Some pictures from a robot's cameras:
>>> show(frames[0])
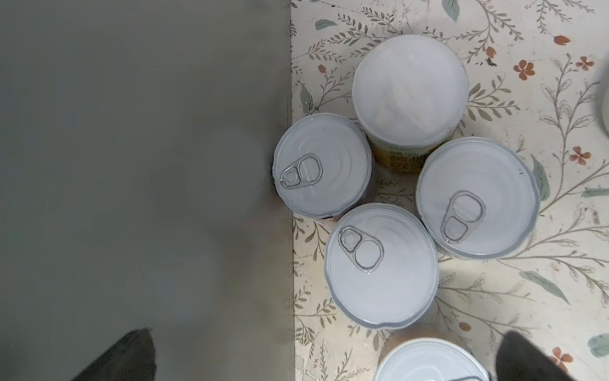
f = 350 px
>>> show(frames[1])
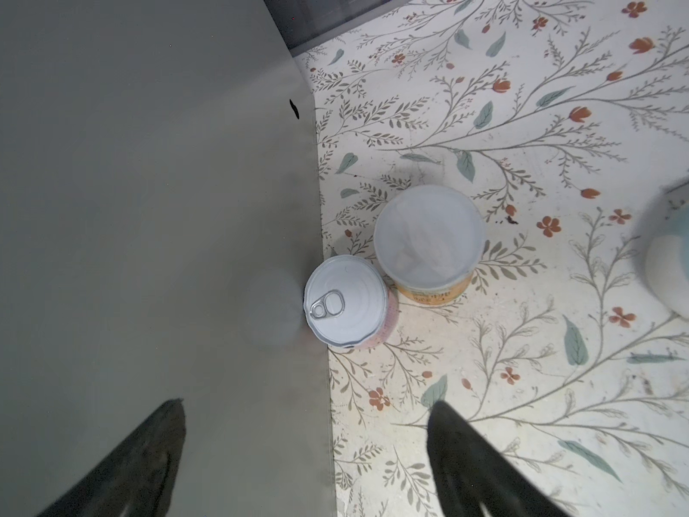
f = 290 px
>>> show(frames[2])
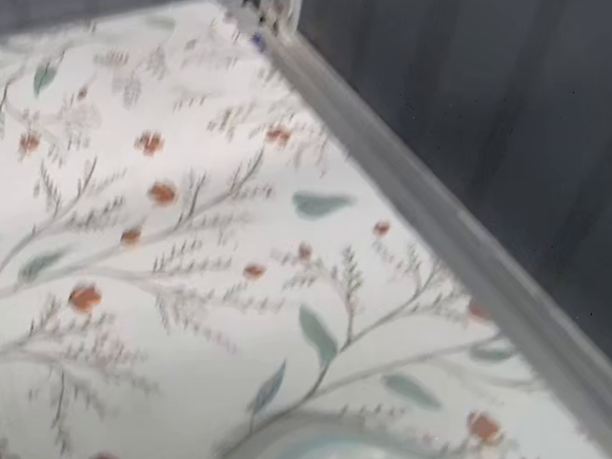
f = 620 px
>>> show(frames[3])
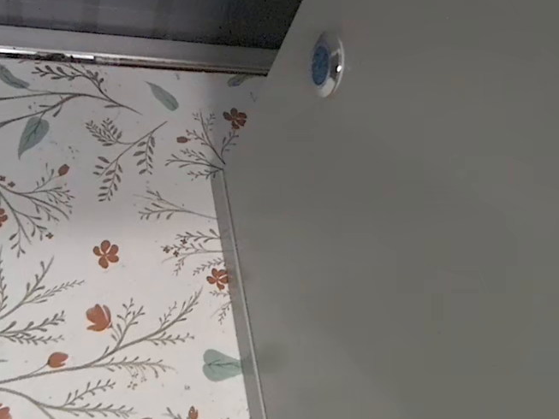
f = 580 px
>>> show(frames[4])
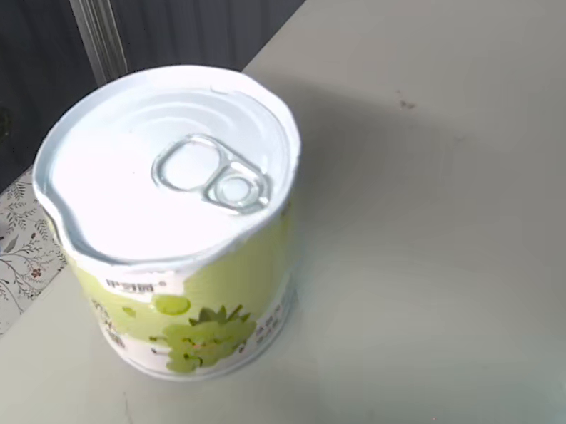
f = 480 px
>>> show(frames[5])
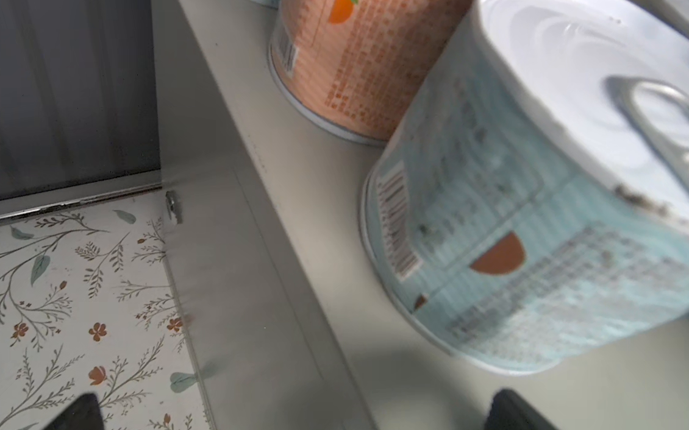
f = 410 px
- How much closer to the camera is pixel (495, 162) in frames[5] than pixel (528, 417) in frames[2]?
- 203 mm
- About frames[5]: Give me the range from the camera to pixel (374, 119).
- 137 mm
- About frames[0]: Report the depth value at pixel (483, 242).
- 219 mm
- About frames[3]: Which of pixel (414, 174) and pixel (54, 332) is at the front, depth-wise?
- pixel (414, 174)
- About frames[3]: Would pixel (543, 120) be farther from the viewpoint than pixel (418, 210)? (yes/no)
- no
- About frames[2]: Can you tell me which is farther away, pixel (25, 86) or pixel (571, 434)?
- pixel (25, 86)
